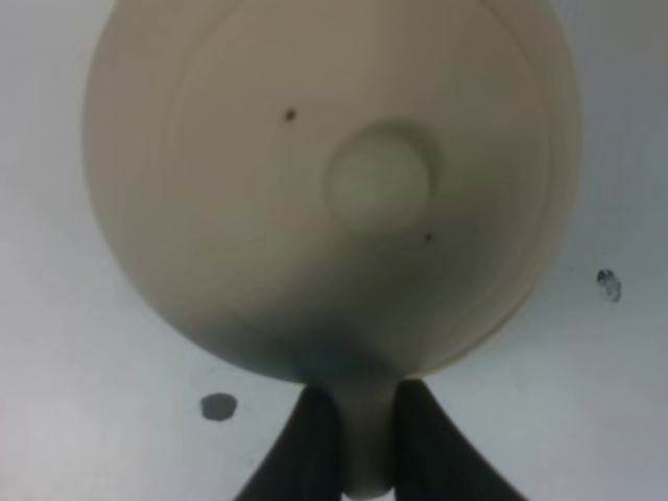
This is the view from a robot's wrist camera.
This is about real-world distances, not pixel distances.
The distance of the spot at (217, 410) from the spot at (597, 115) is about 125 mm.
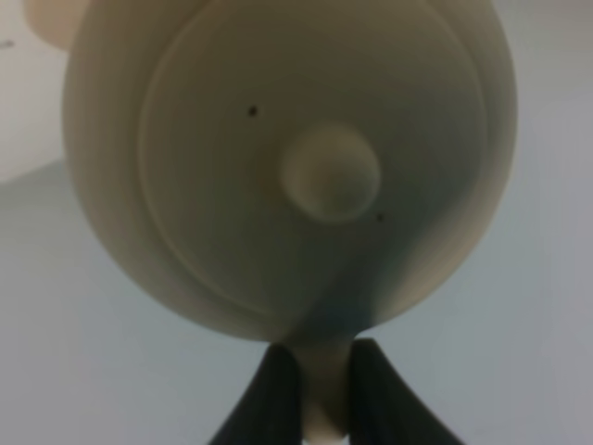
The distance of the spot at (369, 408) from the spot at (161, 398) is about 455 mm.
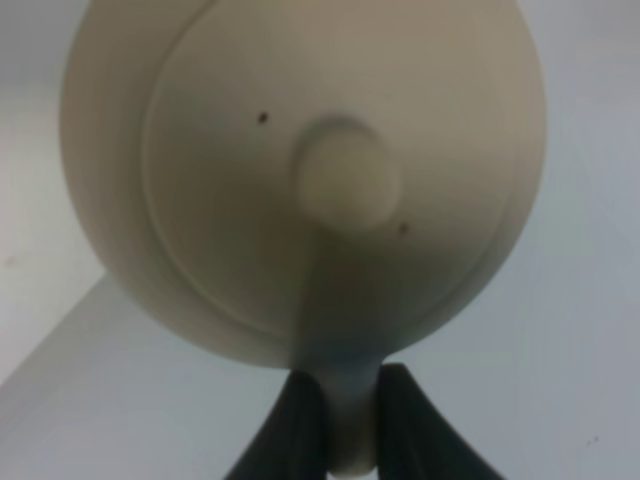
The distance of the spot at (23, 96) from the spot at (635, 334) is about 263 mm.
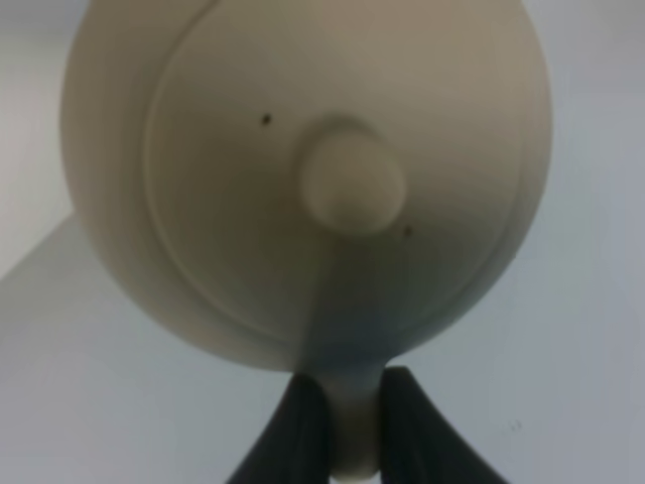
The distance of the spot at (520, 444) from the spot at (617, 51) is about 182 mm.
